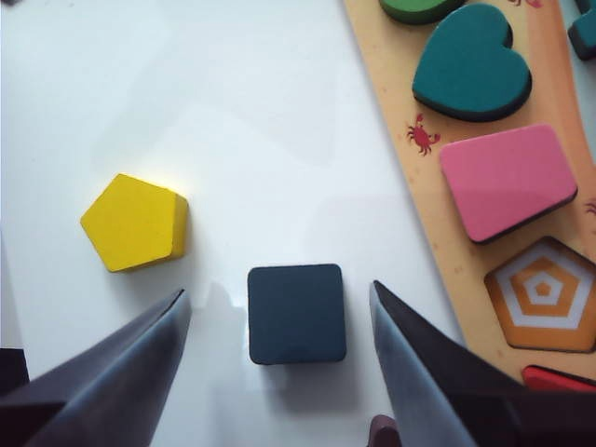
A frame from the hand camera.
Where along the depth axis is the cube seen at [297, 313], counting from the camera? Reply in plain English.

Roughly 14.5 cm.

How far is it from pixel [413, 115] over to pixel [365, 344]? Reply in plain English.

They're about 8.4 cm apart.

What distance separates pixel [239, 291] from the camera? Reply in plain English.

15.8 cm or so.

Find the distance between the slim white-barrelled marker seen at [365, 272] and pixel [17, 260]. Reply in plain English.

I can't tell, because I don't see any slim white-barrelled marker.

